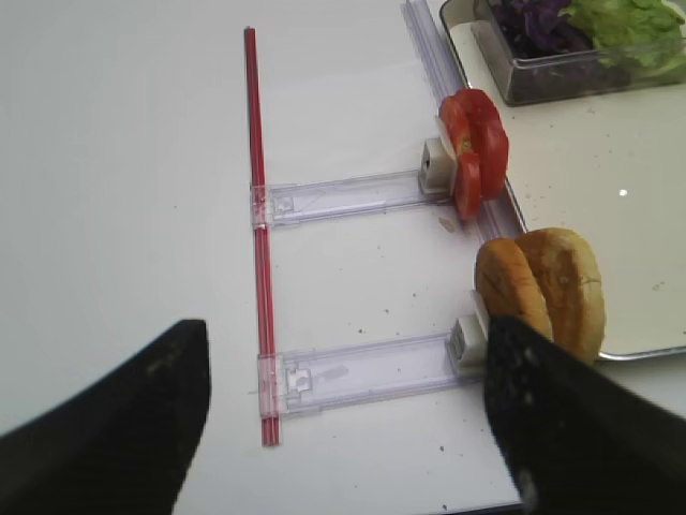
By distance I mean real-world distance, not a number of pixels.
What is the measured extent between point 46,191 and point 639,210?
0.456 m

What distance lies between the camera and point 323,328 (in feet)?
1.151

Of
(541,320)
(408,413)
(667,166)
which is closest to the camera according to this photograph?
(541,320)

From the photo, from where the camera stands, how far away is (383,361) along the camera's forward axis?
336 mm

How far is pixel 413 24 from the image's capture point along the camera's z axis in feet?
1.710

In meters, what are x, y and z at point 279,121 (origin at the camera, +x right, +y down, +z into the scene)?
(-0.057, -0.096, 0.457)

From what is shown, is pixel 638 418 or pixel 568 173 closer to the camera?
pixel 638 418

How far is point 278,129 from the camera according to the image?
1.481 feet

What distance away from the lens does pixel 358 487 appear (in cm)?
29.8

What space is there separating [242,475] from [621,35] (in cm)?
45.3

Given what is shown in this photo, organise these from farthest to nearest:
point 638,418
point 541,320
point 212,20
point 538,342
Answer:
point 212,20 → point 541,320 → point 538,342 → point 638,418

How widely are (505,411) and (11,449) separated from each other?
8.6 cm

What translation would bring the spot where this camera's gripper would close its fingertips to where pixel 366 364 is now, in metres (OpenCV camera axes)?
(0.013, 0.056, 0.215)

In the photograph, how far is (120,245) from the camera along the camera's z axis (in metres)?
0.394

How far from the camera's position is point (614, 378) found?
324mm

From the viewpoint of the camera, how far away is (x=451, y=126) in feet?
1.213

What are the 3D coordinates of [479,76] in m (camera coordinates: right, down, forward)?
(0.122, -0.141, 0.476)

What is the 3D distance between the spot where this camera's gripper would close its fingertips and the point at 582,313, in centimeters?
18.9

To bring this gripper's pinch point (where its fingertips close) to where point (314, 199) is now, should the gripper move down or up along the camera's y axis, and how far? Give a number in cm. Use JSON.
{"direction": "up", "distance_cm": 5.4}

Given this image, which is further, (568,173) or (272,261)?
(568,173)

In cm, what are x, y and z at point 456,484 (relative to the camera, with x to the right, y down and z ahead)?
(6.3, 14.1, 29.7)

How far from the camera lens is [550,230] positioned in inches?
11.78

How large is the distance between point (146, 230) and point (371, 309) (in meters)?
0.183

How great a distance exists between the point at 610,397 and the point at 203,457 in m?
0.281

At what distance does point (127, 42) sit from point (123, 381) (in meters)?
0.519

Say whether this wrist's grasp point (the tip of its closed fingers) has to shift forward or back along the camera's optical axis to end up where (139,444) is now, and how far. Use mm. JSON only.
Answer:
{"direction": "back", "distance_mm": 37}
